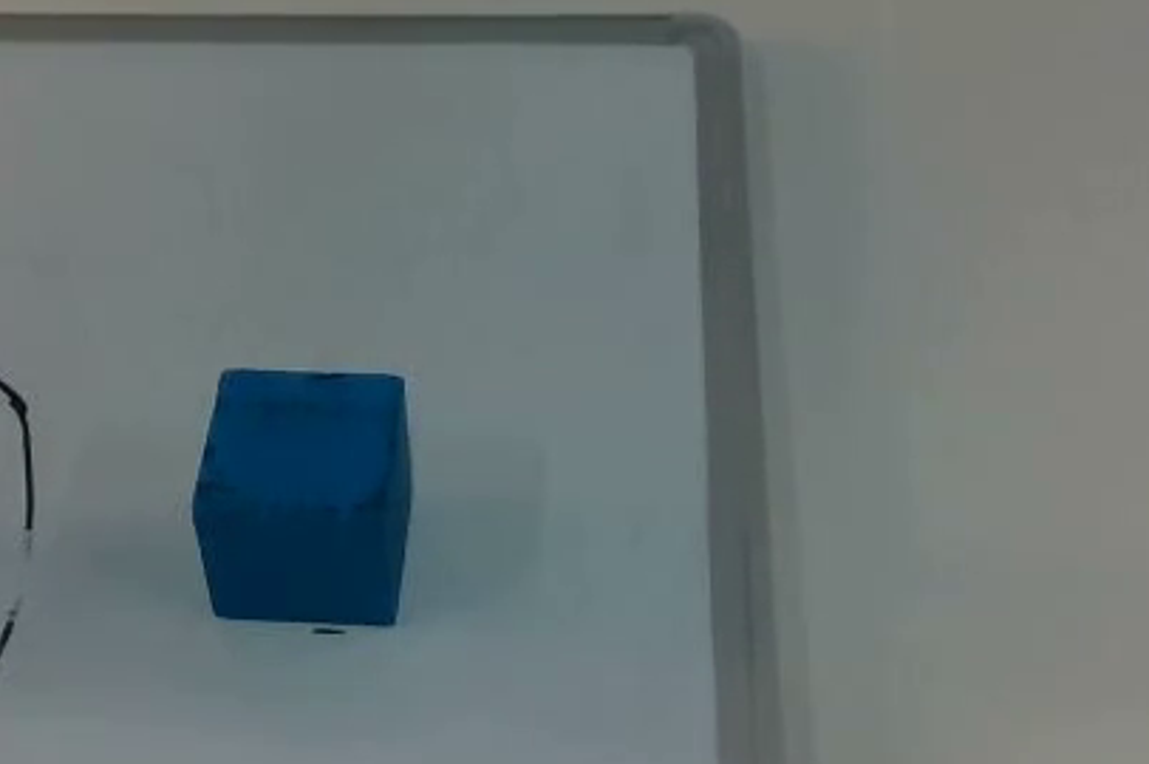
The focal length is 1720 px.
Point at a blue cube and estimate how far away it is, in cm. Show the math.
Pixel: (301, 510)
Endpoints: (298, 620), (306, 374)
Apparent span = sqrt((306 - 298)^2 + (620 - 374)^2) = 246 px
Physical span: about 6.8 cm
Distance = focal length * physical span / apparent span = 1720 * 6.8 / 246 = 47.5 cm
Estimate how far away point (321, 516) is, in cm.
43.8
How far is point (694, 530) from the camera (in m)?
0.495
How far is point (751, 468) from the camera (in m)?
0.512
